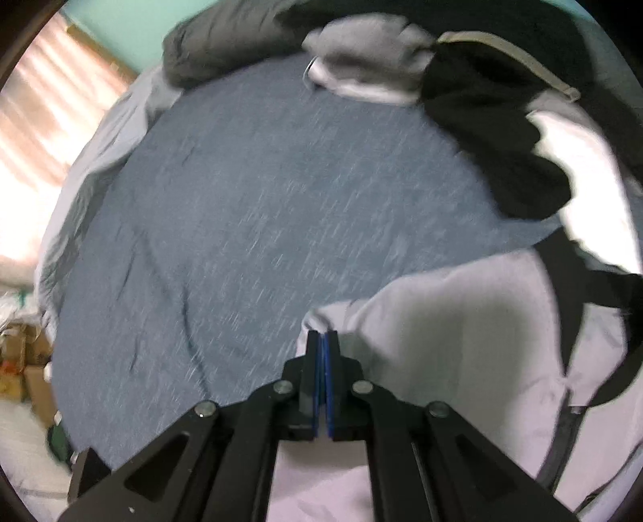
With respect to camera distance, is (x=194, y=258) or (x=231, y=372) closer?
(x=231, y=372)

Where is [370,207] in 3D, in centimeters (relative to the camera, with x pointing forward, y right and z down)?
(20.6, 4.2, -5.9)

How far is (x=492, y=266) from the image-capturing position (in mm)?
137

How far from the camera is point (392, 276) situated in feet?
0.59

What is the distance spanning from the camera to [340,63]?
23.2cm

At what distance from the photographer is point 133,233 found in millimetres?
364

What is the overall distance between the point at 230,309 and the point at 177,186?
10.59 inches

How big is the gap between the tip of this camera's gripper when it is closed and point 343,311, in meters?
0.04

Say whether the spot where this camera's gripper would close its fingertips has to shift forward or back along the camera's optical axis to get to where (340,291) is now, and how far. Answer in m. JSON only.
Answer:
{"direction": "forward", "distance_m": 0.062}

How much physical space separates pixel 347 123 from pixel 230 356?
28.3 centimetres

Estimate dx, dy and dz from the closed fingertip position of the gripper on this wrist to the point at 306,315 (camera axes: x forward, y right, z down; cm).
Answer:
(4.7, -1.2, -0.8)

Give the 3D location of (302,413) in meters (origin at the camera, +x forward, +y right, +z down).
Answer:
(0.072, -0.006, 0.044)

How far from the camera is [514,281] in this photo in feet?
0.42

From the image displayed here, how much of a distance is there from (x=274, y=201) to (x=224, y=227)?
0.225 ft

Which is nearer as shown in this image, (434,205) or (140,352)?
(434,205)

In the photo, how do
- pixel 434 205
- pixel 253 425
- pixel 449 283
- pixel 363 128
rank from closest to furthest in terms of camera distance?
pixel 253 425 → pixel 449 283 → pixel 434 205 → pixel 363 128

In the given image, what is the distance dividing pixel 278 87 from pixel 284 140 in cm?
16.7

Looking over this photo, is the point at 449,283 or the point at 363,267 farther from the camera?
the point at 363,267

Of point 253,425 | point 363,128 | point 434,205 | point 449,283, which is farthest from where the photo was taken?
point 363,128

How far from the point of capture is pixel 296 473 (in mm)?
131

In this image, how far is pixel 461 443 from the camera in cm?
5.2

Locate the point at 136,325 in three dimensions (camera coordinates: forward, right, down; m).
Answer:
(0.284, -0.270, 0.072)

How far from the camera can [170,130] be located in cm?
45.2

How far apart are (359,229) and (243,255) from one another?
0.12 metres

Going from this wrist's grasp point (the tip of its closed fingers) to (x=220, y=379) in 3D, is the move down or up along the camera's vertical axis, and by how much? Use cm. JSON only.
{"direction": "down", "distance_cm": 5.9}

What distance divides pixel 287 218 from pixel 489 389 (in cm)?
22.0

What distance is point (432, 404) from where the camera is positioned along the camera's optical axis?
0.222 feet
